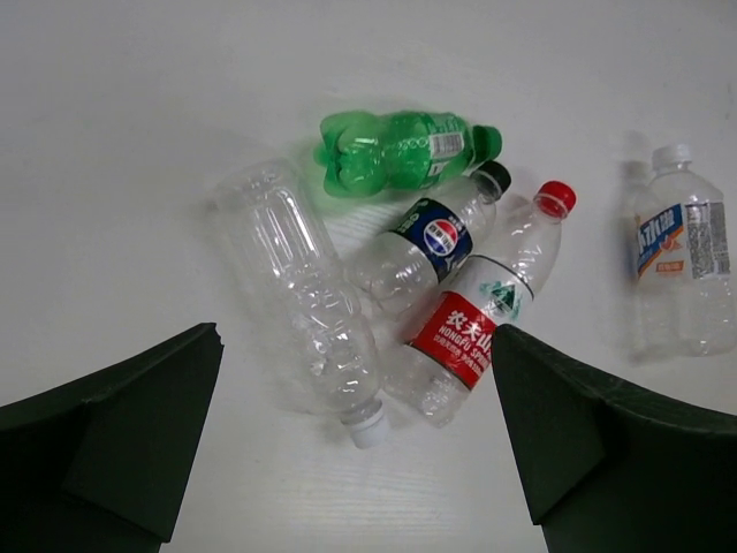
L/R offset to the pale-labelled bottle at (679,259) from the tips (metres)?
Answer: 0.280 m to the right.
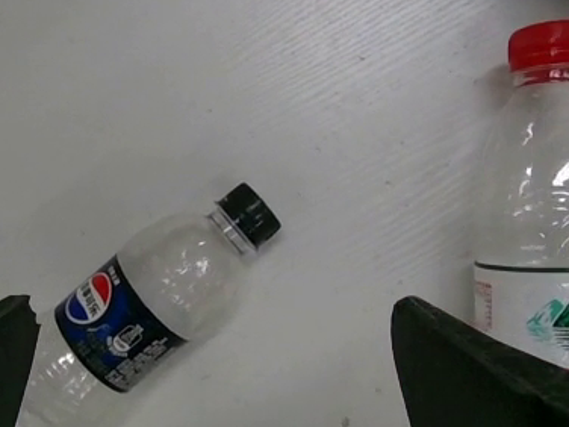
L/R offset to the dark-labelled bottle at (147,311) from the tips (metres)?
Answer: 0.033 m to the left.
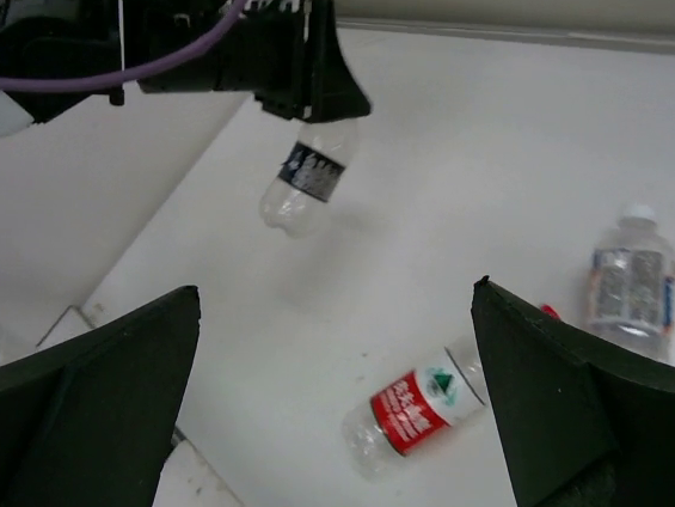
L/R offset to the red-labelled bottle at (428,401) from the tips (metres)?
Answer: 0.072 m to the right.
